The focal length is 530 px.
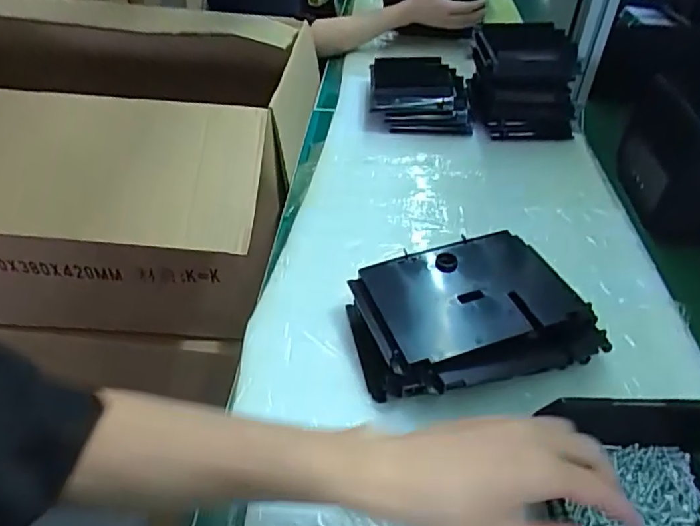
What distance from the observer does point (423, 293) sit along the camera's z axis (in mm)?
481

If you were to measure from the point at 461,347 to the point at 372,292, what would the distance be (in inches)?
4.00

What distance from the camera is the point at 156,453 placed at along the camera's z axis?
30.9 cm

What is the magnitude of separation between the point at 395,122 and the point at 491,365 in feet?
1.534

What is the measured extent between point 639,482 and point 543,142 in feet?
1.784

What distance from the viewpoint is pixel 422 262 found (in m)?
0.507

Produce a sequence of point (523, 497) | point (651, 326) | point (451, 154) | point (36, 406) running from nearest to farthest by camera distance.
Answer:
point (523, 497) < point (36, 406) < point (651, 326) < point (451, 154)

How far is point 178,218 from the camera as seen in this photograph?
595mm

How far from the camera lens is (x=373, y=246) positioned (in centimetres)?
60.6

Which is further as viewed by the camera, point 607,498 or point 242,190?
point 242,190

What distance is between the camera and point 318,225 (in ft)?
2.132

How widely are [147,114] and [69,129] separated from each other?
84mm

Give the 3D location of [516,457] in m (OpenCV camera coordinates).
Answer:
(0.087, 0.101, 0.273)

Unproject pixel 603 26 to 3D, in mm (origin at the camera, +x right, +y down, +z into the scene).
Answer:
(360, -335, 742)

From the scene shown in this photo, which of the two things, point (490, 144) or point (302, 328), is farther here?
point (490, 144)

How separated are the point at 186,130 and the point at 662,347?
552 millimetres

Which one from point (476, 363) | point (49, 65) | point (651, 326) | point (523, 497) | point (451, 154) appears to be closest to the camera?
point (523, 497)

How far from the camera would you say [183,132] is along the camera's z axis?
2.033 feet

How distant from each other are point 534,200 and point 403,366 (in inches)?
13.08

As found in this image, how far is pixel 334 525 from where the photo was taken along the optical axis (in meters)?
0.375

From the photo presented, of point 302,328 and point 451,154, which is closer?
point 302,328

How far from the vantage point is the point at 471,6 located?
3.356 ft

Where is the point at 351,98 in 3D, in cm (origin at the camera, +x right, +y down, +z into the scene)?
(0.3, -27.3, 88.8)
